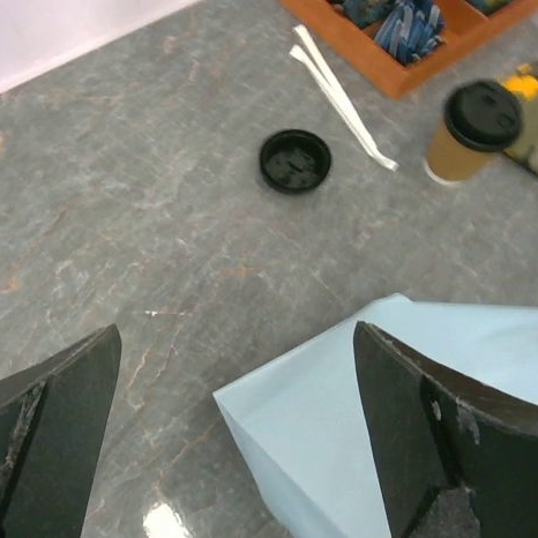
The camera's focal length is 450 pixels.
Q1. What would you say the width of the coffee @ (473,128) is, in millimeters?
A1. 73 mm

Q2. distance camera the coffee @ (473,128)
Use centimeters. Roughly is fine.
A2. 48 cm

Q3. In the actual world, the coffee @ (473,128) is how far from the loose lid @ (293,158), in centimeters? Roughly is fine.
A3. 20 cm

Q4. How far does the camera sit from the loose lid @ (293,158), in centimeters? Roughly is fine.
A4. 57 cm

